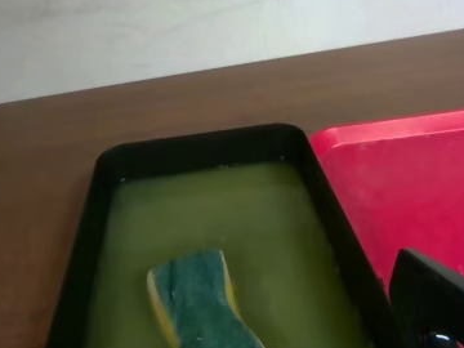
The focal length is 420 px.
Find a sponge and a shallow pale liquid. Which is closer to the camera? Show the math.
Sponge: pixel (205, 330), depth ≈ 23.3 cm
Shallow pale liquid: pixel (236, 209), depth ≈ 35.4 cm
Comparison: 23.3 < 35.4
Closer: sponge
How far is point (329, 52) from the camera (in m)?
0.62
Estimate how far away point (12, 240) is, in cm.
36.7
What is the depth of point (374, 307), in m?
0.23
